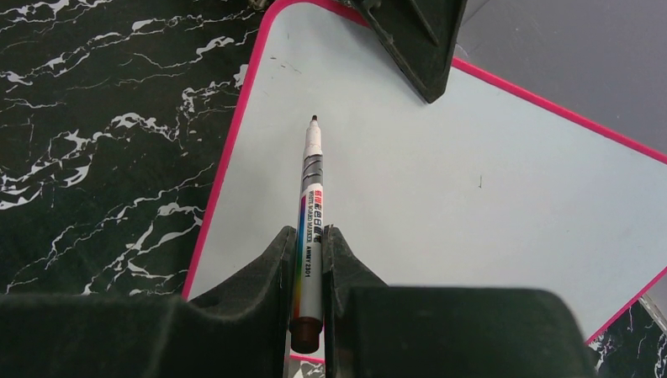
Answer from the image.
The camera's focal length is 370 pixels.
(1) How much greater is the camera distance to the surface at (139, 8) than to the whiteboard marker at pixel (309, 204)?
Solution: about 0.274 m
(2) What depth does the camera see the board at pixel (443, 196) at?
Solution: about 0.284 m
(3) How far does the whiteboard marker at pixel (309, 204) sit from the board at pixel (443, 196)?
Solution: about 0.163 m
